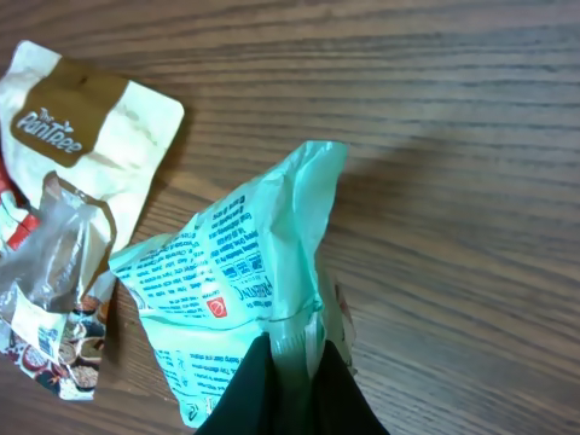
**Question:** Which of the spot at pixel [523, 117] or the spot at pixel [306, 332] is the shorter distance from the camera?
**Answer:** the spot at pixel [306, 332]

**Question:** how far away is the spot at pixel [392, 38] from the camera in this shot
**Answer:** 19.3cm

**Question:** Depth estimate for the spot at pixel [337, 92], please.
**Answer:** 20.7cm

**Question:** Report the depth value at the spot at pixel [454, 413].
**Answer:** 20.5cm

**Question:** please estimate depth for the spot at pixel [297, 83]
**Answer:** 21.4cm

